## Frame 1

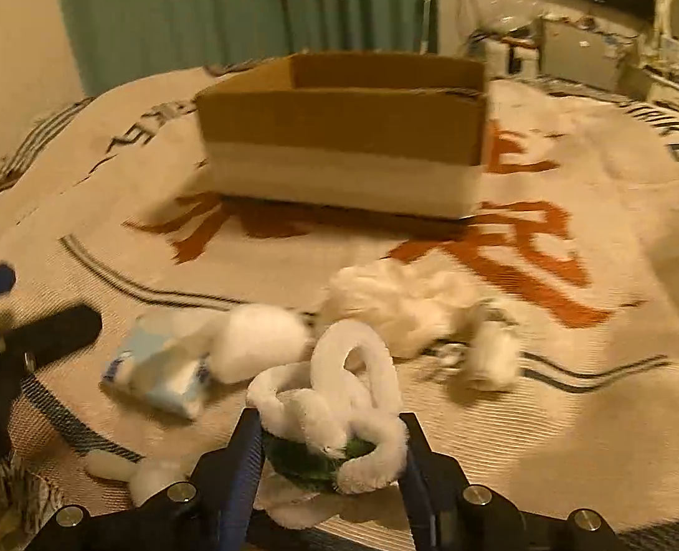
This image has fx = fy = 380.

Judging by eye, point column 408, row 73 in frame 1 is 35.6 cm from the camera.
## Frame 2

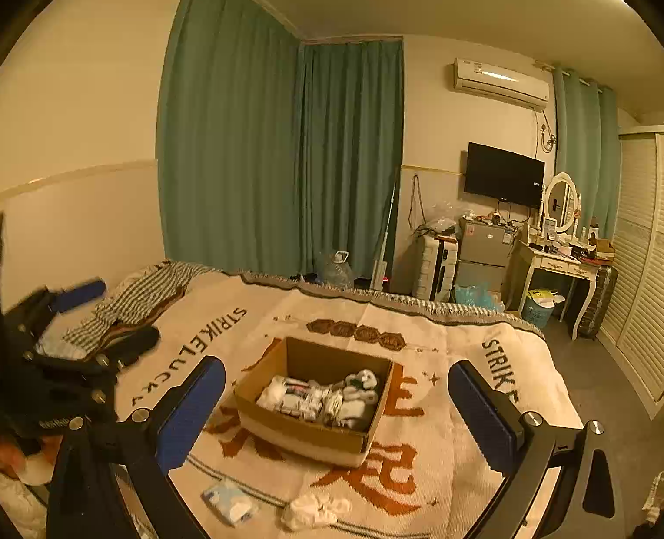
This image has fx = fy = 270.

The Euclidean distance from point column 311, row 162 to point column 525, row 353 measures 224.7 cm.
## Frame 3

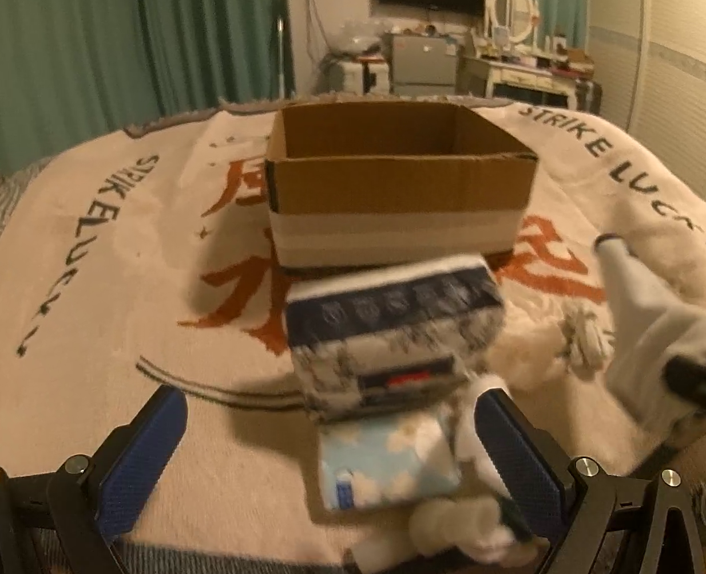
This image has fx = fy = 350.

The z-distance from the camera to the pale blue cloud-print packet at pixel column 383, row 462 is 16.8 cm.
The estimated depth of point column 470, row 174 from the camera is 23.7 cm.
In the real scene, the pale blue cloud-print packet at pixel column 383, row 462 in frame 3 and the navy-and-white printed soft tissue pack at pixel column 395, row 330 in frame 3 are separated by 7.1 cm, point to point.
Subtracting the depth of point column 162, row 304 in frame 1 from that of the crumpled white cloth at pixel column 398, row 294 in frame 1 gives -7.3 cm.
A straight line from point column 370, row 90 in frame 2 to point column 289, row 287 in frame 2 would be 202.5 cm long.
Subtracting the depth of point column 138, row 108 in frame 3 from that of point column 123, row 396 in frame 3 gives -134.2 cm.
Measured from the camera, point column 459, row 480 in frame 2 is 27.9 cm away.
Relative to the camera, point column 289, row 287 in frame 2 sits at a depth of 87.3 cm.
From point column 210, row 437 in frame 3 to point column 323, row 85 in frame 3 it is 222.3 cm.
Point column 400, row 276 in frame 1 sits 20.6 cm from the camera.
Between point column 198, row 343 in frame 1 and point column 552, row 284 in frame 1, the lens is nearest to point column 198, row 343 in frame 1.
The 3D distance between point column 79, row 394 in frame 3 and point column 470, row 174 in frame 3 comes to 29.1 cm.
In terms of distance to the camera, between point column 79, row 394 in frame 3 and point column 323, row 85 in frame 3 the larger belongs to point column 323, row 85 in frame 3.
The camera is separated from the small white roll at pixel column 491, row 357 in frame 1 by 17.1 cm.
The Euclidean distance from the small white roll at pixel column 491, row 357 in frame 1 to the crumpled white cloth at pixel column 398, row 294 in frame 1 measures 5.4 cm.
